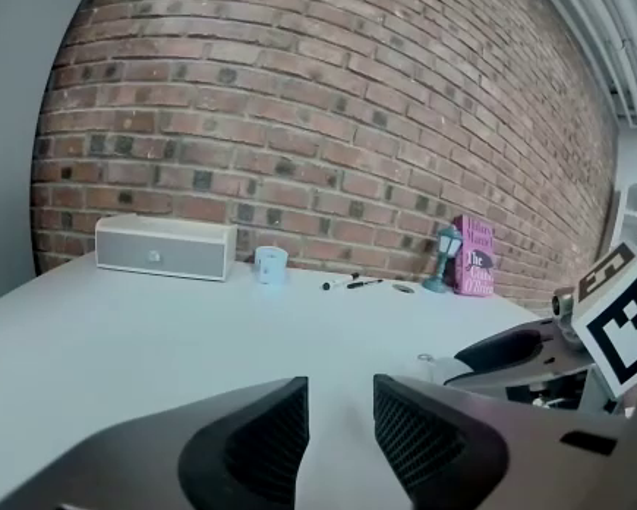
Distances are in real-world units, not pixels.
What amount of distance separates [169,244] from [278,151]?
29.0 cm

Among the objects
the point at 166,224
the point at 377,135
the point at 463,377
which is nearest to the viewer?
the point at 463,377

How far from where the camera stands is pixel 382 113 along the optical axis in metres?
0.486

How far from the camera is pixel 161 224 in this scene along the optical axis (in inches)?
15.19

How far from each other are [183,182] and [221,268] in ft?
0.758

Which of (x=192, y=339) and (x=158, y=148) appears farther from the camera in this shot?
(x=158, y=148)

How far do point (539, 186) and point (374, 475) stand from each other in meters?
1.181

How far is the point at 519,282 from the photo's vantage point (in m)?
0.798

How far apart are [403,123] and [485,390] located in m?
0.590

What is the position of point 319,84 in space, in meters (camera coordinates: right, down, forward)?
(-0.004, -0.388, 0.440)

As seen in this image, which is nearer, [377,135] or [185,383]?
[185,383]

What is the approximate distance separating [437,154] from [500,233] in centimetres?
43.1

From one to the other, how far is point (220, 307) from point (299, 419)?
0.236 m

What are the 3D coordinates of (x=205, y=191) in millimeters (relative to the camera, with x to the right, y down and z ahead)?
(-244, -139, 452)

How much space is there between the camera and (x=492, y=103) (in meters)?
0.537

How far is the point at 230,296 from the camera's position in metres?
0.328

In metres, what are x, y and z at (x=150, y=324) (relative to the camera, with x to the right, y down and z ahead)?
(-0.199, 0.077, 0.221)

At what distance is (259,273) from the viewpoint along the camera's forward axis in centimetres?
41.4

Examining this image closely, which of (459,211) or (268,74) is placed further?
(459,211)

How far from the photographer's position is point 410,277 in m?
0.629

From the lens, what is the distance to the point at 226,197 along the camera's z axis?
465 mm

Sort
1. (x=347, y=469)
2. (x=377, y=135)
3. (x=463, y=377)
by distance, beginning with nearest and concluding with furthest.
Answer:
(x=347, y=469) → (x=463, y=377) → (x=377, y=135)

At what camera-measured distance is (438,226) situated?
0.605 m
